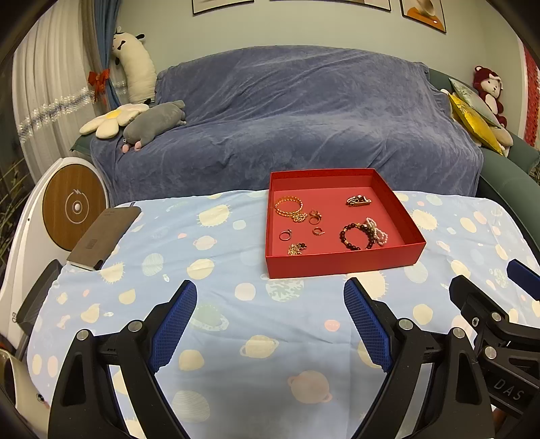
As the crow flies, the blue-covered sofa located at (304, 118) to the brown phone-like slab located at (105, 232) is 96.3 cm.
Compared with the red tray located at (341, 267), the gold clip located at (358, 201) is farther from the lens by 12.7 cm.
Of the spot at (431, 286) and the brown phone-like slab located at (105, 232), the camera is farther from the brown phone-like slab located at (105, 232).
